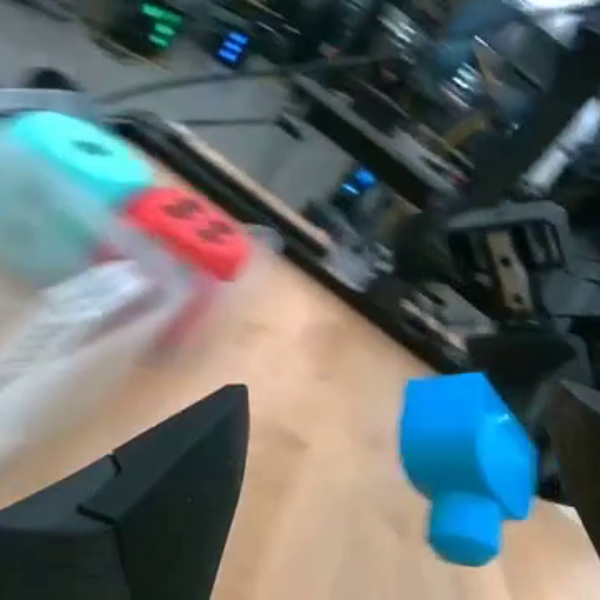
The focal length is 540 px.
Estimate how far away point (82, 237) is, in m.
0.306
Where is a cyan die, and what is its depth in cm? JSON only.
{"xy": [59, 172], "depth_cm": 30.5}
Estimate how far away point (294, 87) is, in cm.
102.6
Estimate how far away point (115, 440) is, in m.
0.288
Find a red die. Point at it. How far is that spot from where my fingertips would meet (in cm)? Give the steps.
Where the fingertips would meet: at (396, 400), depth ≈ 11.0 cm
Red die: at (180, 219), depth ≈ 34.1 cm
Ahead = object depth - fingertip depth = 34.1 - 11.0 = 23.1 cm
Right of the fingertips ≈ -11.5 cm
Down from the fingertips ≈ -7.4 cm
Distance = √(ahead² + right² + down²) = √(23.1² + (-11.5)² + (-7.4)²) = 26.8 cm
